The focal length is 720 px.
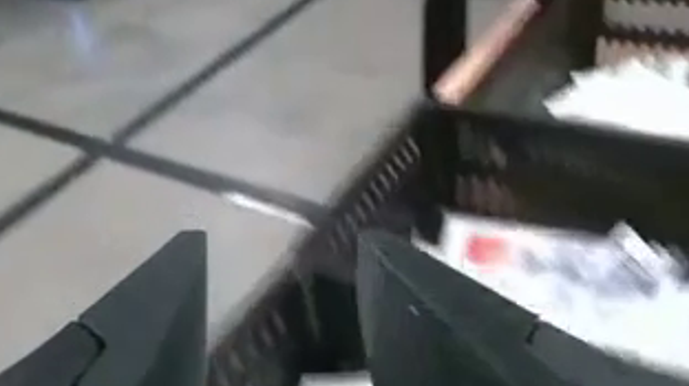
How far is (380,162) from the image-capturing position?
0.29 m

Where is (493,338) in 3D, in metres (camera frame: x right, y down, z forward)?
(0.014, 0.014, 0.075)

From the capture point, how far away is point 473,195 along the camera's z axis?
0.33 metres

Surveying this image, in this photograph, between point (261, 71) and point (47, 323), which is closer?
point (47, 323)

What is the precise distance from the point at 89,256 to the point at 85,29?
58.35 inches

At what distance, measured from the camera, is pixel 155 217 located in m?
1.68

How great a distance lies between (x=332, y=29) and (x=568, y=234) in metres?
2.28

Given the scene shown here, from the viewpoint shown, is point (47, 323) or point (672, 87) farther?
point (47, 323)

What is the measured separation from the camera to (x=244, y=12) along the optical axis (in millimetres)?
2716

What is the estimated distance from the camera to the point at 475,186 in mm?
324

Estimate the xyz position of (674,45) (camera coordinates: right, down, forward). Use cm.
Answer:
(17.1, -7.9, 40.5)

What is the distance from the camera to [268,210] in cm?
167.1

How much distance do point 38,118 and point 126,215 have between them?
2.260 ft

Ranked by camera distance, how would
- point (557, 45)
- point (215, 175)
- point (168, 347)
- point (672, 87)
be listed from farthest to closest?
1. point (215, 175)
2. point (557, 45)
3. point (672, 87)
4. point (168, 347)

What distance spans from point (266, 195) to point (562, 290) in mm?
1468

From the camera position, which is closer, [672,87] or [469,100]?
[469,100]

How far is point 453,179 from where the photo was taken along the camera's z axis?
32.7cm

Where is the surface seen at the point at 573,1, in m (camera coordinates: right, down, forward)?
(0.123, -0.106, 0.411)

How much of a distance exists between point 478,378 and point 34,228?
1.77 m

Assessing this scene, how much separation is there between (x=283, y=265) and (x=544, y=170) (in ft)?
0.41

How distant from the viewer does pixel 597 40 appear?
1.381ft

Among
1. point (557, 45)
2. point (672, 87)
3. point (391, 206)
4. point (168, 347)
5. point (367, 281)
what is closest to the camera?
point (168, 347)

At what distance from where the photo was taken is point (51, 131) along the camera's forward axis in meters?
2.05
